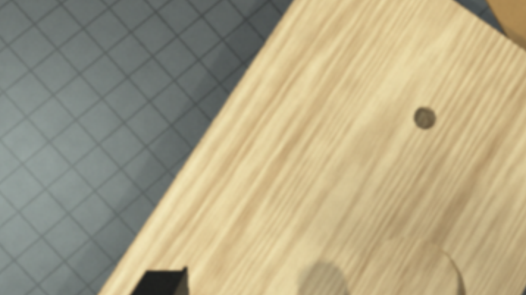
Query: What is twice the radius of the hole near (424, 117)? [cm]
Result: 0.8
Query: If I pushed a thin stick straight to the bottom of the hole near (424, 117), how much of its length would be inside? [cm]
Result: 0.9
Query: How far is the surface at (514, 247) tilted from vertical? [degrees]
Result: 90
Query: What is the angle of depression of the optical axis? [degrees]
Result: 86
